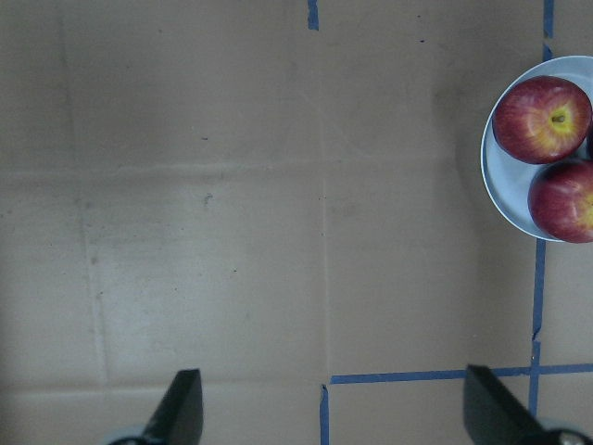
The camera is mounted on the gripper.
Centering the claw on the apple at pixel (542, 118) means moving it 19.6 cm right and 12.6 cm up.
Measured along the approach axis, the fingertips are short of the apple at pixel (542, 118) by 22.5 cm.
